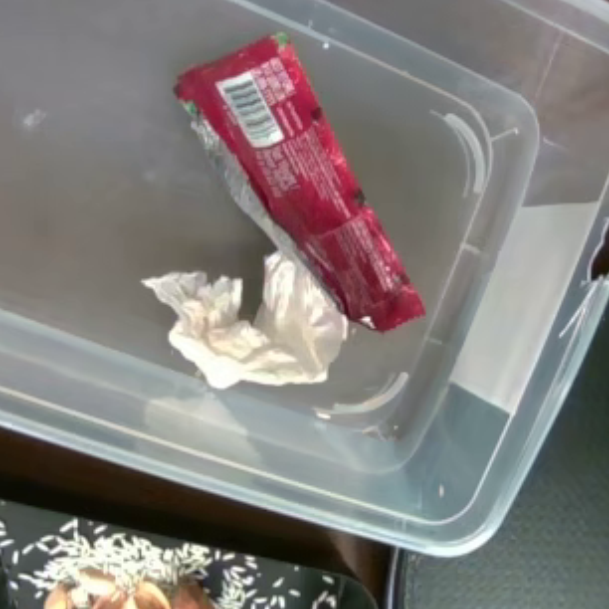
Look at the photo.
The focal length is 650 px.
The white tissue at (x=275, y=353) lies at a distance from the red wrapper at (x=247, y=96) of about 10.8 centimetres.
The width across the red wrapper at (x=247, y=96) works out to 4.4 centimetres.
The real-world length of the red wrapper at (x=247, y=96) comes to approximately 12.6 centimetres.
The red wrapper at (x=247, y=96) sits 27.0 centimetres from the camera.
